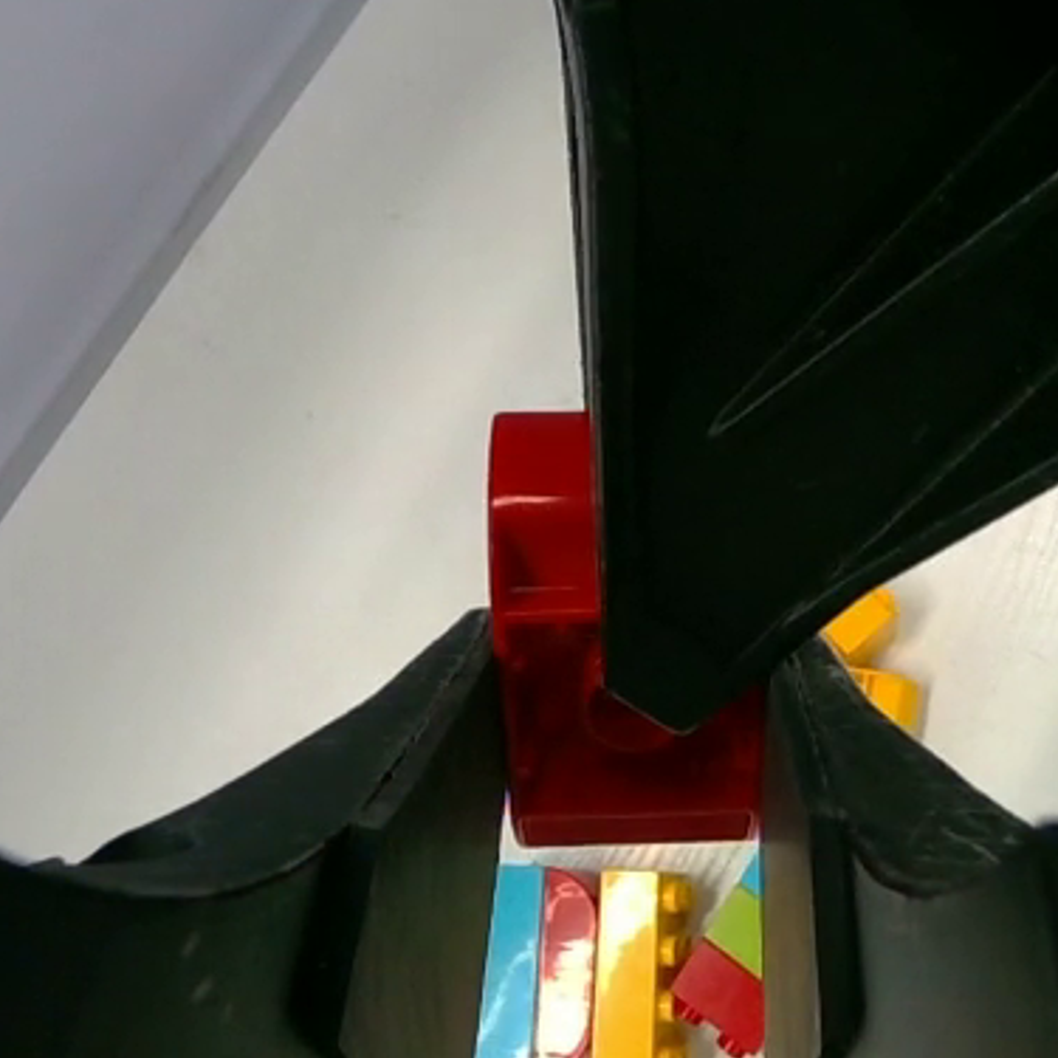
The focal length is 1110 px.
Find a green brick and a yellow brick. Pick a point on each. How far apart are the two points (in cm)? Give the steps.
Green brick: pixel (734, 929), depth ≈ 33.1 cm
Yellow brick: pixel (639, 1042), depth ≈ 32.7 cm
Difference in the image plane ≈ 4.4 cm
Depth difference = 33.1 − 32.7 = 0.4 cm
Distance = √(difference in the image plane² + depth difference²) = √(4.4² + 0.4²) = 4.4 cm
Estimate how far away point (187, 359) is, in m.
0.495
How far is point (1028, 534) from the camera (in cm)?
37.8
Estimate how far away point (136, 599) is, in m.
0.460
